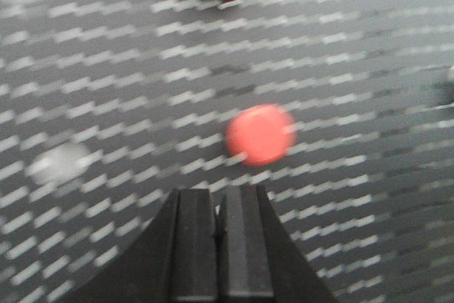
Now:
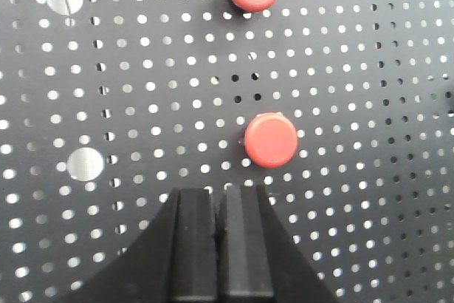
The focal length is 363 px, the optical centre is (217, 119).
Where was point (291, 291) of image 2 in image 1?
on the gripper
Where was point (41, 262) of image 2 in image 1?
[28, 261]
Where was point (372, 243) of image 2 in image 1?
[370, 238]
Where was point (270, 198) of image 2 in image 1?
hidden
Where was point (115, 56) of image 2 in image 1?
[99, 48]
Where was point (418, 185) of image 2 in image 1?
[418, 178]
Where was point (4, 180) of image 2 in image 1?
out of view
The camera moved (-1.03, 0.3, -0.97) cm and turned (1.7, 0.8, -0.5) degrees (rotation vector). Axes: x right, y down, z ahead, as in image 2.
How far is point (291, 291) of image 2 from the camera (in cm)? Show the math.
In image 1: it moves with the camera, so can't triangulate
Depth by eye ≈ 6.8 cm
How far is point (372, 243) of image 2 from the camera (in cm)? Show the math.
In image 1: (370, 238)
Lens distortion: small
Corrected for the turn = (370, 238) rotated by (-1.7, -0.8, 0.5) degrees = (365, 251)
Parallax in y = 251 - 243 = 8 px, too small to triangulate
Depth by eye ≈ 30.3 cm
